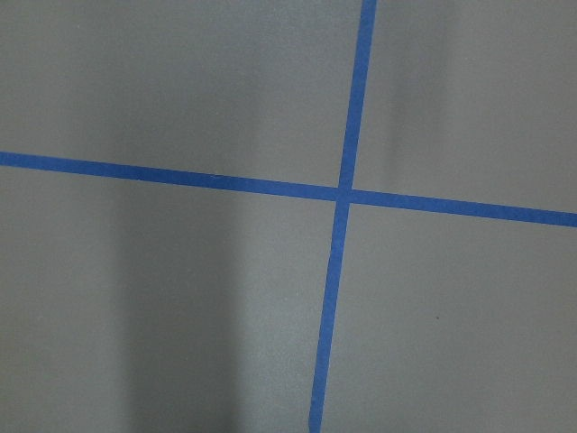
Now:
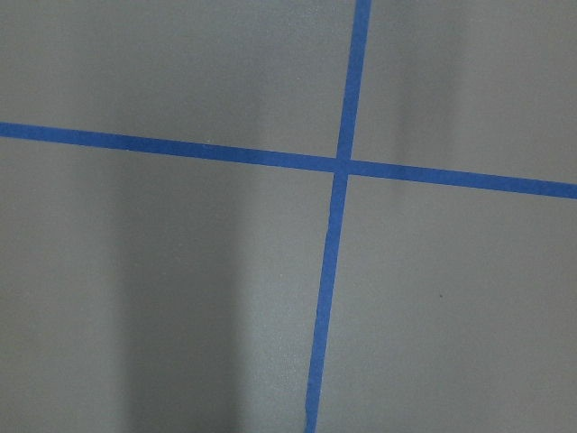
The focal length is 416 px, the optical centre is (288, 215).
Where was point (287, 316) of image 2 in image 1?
[290, 337]
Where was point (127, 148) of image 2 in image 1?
[137, 178]
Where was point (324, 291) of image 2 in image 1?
[326, 314]
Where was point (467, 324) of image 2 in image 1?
[463, 344]
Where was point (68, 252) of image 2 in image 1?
[79, 277]
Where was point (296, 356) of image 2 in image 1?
[299, 375]
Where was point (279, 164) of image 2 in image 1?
[284, 193]
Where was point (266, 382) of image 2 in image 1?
[270, 400]
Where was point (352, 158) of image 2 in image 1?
[353, 187]
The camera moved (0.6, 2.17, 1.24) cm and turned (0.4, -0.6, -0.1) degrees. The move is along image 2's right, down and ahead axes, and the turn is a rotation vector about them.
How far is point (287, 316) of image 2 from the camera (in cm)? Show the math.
Same point in image 1: (290, 337)
Lens distortion: small
With the camera's turn undone = (290, 337) rotated by (-0.4, 0.6, 0.1) degrees = (294, 340)
Disparity in y = 340 - 316 = 24 px
Pixels from centre = 340 - 215 = 125 px
Depth = (focal length * move down - pixels from centre * move ahead) / disparity = (416 * 2.17 - 125 * 1.24) / 24 = (902.72 - 155) / 24 = 747.72 / 24 = 31.2 cm
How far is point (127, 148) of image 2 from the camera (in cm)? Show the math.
Same point in image 1: (137, 178)
Lens distortion: small
With the camera's turn undone = (137, 178) rotated by (-0.4, 0.6, 0.1) degrees = (142, 181)
Disparity in y = 181 - 148 = 33 px
Pixels from centre = 181 - 215 = -34 px
Depth = (focal length * move down - pixels from centre * move ahead) / disparity = (416 * 2.17 - (-34) * 1.24) / 33 = (902.72 - (-42.16)) / 33 = 944.88 / 33 = 28.6 cm
